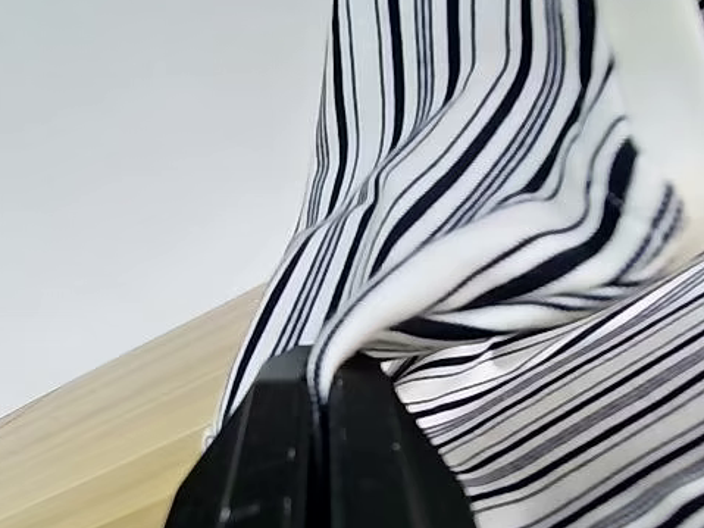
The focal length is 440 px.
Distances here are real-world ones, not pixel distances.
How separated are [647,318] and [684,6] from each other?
0.262 ft

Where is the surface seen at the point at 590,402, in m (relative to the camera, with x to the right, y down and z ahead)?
(0.067, 0.039, 0.129)

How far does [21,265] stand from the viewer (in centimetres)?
51.6

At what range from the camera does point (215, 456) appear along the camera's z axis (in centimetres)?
6.0

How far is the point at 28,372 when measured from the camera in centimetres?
56.3

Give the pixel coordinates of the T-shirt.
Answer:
[544,259]

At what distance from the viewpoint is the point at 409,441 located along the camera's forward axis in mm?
63

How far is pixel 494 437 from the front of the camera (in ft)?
0.431

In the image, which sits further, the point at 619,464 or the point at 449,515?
the point at 619,464

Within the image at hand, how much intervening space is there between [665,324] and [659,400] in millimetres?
25

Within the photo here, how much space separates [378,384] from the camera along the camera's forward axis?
0.072 metres

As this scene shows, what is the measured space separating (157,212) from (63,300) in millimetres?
172

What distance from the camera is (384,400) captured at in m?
0.068

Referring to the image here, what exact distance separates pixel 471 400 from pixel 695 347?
62mm

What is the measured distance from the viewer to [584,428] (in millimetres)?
124

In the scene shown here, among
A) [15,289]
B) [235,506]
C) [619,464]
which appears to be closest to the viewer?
[235,506]

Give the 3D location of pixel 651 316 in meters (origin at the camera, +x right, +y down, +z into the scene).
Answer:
(0.087, 0.016, 0.138)

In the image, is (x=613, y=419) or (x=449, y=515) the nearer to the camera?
(x=449, y=515)
